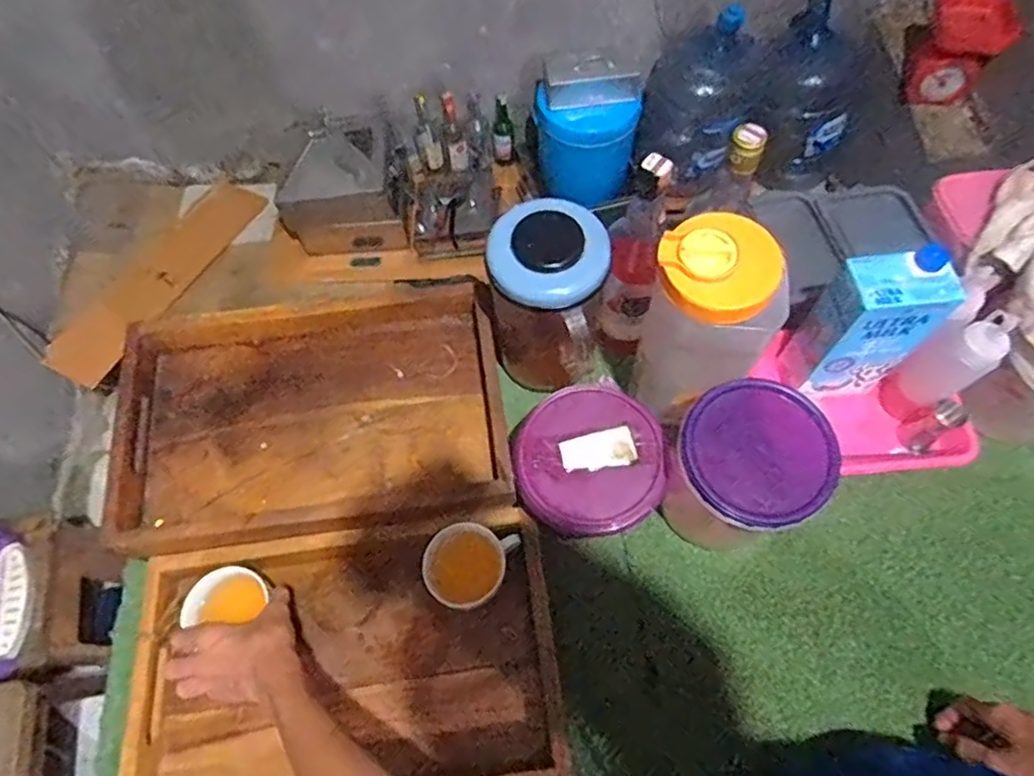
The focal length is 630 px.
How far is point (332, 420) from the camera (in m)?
0.635
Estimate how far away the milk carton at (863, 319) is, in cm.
65.1
